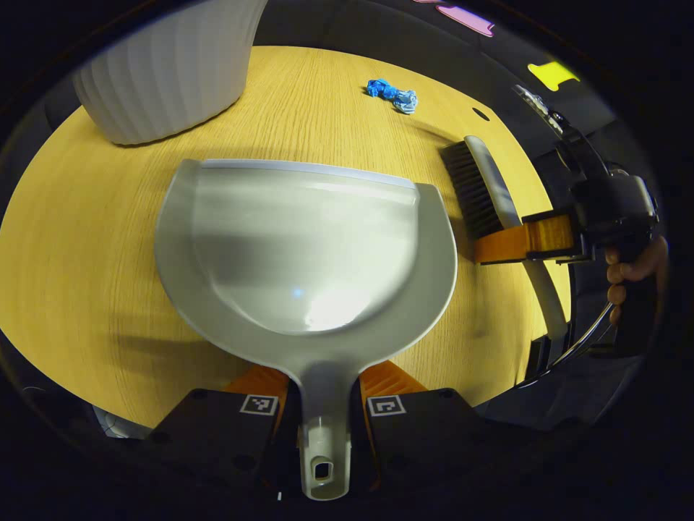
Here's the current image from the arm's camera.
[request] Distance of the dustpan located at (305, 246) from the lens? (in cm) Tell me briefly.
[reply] Approximately 14.9 centimeters.
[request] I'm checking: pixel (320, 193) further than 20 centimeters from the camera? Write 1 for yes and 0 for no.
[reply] 0
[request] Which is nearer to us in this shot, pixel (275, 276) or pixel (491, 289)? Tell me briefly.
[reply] That would be pixel (275, 276).
